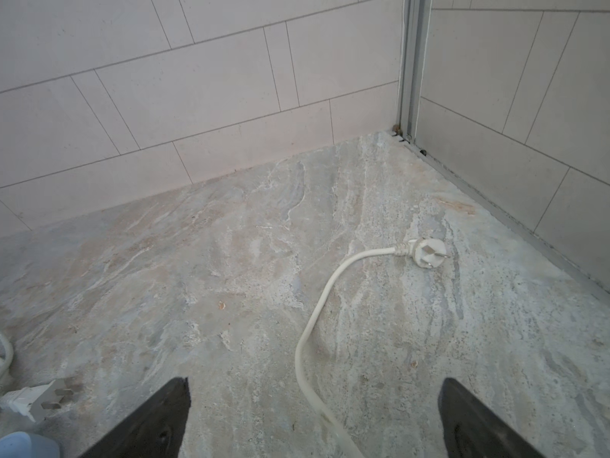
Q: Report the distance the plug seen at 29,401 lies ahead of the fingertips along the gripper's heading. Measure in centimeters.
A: 8 cm
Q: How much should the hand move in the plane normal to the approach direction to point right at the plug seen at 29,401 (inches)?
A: left by 10 in, down by 5 in
